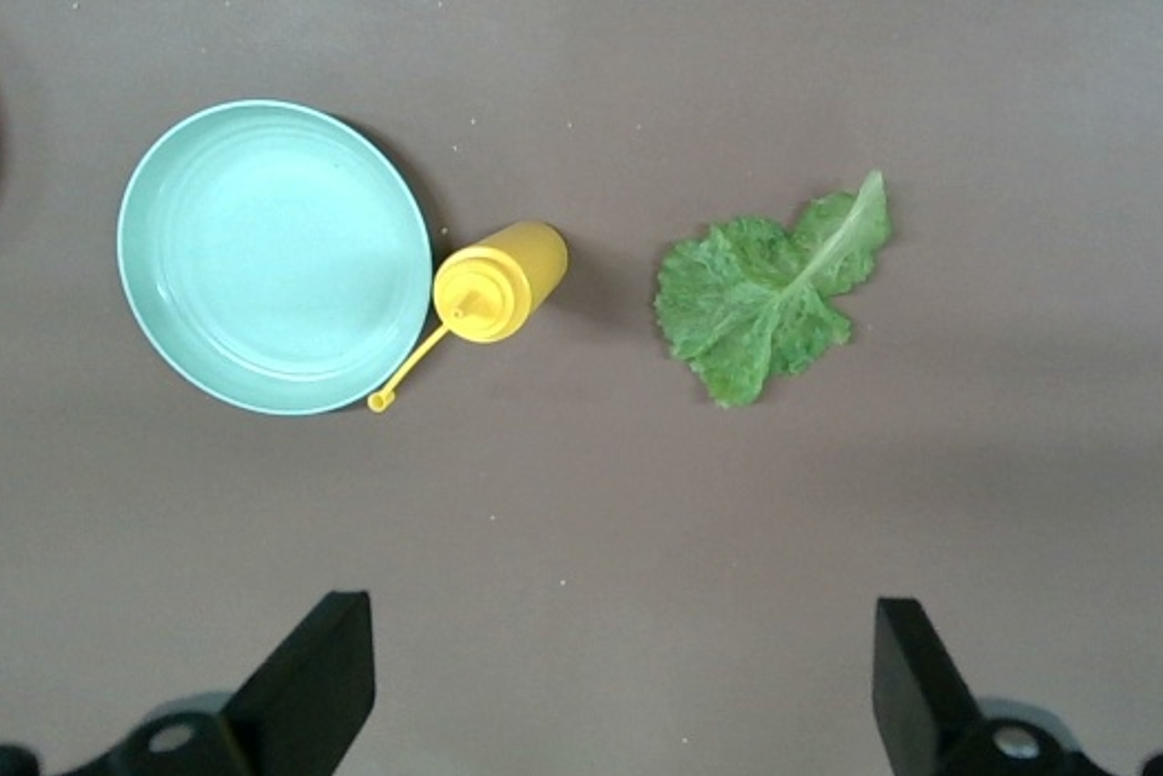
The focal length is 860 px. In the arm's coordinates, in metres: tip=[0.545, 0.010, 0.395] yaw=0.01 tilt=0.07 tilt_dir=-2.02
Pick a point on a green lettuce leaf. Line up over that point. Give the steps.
Green lettuce leaf: at (743, 307)
Spot straight below the gripper: (682, 293)
Gap right in the picture ≈ 0.038 m
Gap up in the picture ≈ -0.007 m
Picture right, in the arm's axes = (cos(yaw), sin(yaw)) = (cos(0.01), sin(0.01)) = (1.000, 0.010)
Picture up, in the arm's axes = (-sin(yaw), cos(yaw)) = (-0.010, 1.000)
Move = gap right × picture right + gap up × picture up = 0.038 × (1.000, 0.010) + (-0.007) × (-0.010, 1.000) = (0.038, -0.007) m
Goal = tip + move = (0.545, 0.010) + (0.038, -0.007) = (0.583, 0.003) m
Distance to move = √(0.038² + (-0.007)²) = 0.039 m
Lined up before the move (within 0.02 m)? 0.039 ≥ 0.02, so no
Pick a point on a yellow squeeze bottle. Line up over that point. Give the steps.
Yellow squeeze bottle: at (488, 289)
Spot straight below the gripper: (682, 293)
Gap right in the picture ≈ -0.088 m
Gap up in the picture ≈ 0.026 m
Picture right, in the arm's axes = (cos(yaw), sin(yaw)) = (cos(0.01), sin(0.01)) = (1.000, 0.010)
Picture up, in the arm's axes = (-sin(yaw), cos(yaw)) = (-0.010, 1.000)
Move = gap right × picture right + gap up × picture up = -0.088 × (1.000, 0.010) + 0.026 × (-0.010, 1.000) = (-0.088, 0.025) m
Goal = tip + move = (0.545, 0.010) + (-0.088, 0.025) = (0.457, 0.035) m
Distance to move = √((-0.088)² + 0.025²) = 0.091 m
Lined up before the move (within 0.02 m)? 0.091 ≥ 0.02, so no
